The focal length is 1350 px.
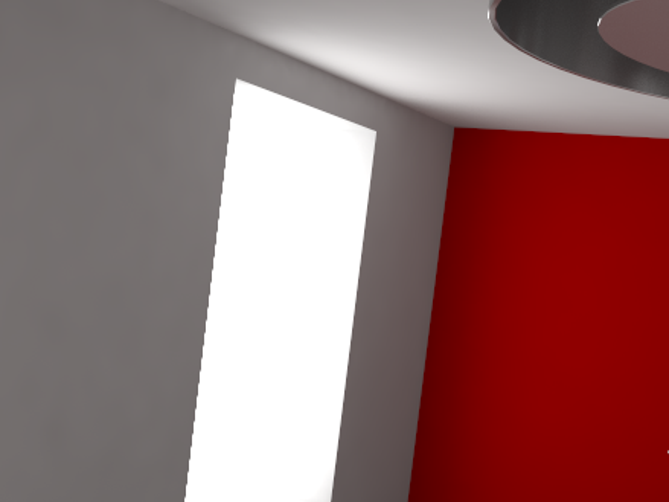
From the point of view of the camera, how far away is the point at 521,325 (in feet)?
26.2

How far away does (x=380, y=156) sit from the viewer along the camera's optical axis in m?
7.67

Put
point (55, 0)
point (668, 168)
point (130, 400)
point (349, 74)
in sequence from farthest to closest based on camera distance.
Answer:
1. point (668, 168)
2. point (349, 74)
3. point (130, 400)
4. point (55, 0)

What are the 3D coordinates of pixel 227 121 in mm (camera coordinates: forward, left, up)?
(6489, 488, 598)

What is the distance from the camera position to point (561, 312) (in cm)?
786

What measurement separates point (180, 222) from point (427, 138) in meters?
2.30

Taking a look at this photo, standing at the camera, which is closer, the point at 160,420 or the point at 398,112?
the point at 160,420

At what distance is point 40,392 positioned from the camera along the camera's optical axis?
5590 mm

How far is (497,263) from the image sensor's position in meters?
8.12

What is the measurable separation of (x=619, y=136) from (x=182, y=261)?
9.44ft

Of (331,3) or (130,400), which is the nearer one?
(331,3)

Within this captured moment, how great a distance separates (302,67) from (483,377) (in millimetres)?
2270

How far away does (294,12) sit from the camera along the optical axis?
5.86m

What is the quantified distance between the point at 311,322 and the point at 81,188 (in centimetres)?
228

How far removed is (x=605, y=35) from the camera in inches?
51.5

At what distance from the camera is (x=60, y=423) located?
5.69 meters

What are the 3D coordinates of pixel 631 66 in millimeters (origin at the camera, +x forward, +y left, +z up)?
(1523, -335, 209)

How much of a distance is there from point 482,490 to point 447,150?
6.83 feet

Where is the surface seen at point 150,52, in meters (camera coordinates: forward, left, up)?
(6.00, 0.77, 0.84)

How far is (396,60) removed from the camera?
6.55m

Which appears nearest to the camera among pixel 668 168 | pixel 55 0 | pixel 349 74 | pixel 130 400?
pixel 55 0

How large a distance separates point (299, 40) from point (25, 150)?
1.54m
